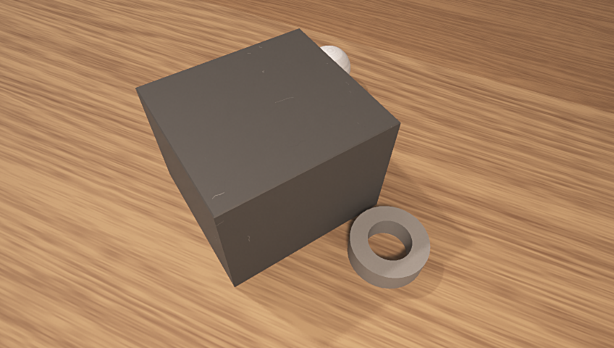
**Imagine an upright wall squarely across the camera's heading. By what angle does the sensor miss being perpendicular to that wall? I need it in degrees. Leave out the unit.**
37

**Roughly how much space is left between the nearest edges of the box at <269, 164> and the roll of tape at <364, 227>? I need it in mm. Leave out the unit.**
8

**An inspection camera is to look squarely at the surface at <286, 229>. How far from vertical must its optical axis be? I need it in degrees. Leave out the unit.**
90

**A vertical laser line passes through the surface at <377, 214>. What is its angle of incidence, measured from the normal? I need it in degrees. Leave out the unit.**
0

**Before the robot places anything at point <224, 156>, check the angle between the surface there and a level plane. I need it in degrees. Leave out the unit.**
0

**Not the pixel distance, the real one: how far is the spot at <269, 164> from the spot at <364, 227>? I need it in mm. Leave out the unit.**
101

